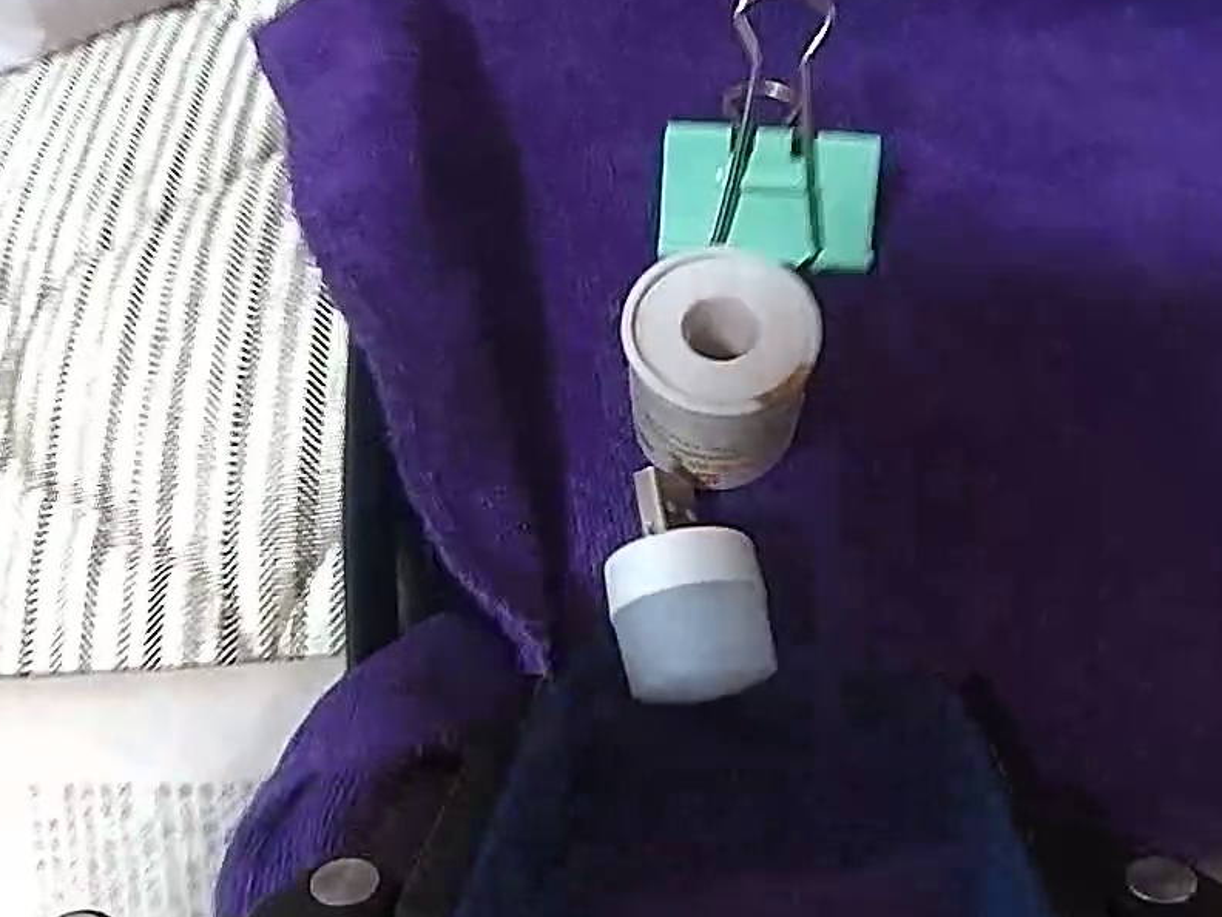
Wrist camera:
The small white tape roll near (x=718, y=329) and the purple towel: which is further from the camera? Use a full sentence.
Comparing the small white tape roll near (x=718, y=329) with the purple towel, the object at greater depth is the purple towel.
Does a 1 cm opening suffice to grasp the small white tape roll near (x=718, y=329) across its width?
No
